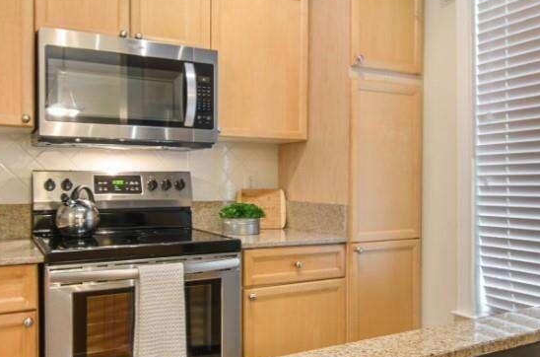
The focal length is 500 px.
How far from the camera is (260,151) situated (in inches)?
118

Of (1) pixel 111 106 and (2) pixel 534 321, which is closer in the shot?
(2) pixel 534 321

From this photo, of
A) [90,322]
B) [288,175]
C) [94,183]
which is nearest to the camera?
[90,322]

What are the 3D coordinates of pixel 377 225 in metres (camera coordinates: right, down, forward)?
(0.54, 0.24, 2.55)

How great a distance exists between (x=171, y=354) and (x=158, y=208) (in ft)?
2.84

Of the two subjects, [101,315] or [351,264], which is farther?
[351,264]

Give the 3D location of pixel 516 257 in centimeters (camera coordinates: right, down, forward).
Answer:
(108, 35, 224)

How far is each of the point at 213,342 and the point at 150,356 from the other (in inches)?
12.3

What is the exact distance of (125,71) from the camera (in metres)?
2.23

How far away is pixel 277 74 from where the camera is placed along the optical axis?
8.83 feet

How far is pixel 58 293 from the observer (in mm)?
1801

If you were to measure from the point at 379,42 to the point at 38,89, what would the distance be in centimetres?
164

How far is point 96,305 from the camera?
1.88 m

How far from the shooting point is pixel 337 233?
2.51 metres

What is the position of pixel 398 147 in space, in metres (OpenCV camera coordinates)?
(0.66, -0.16, 2.61)

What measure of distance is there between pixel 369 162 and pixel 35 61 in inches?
63.5

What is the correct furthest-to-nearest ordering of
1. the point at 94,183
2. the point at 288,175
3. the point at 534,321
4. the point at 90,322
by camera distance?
the point at 288,175 > the point at 94,183 > the point at 90,322 > the point at 534,321

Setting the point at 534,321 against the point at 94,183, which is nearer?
the point at 534,321

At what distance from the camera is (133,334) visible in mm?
1943

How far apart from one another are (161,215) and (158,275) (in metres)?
0.70

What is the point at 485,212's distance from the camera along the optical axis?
2.37m

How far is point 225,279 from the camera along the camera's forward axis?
216 centimetres

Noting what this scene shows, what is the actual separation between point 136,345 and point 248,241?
2.26ft
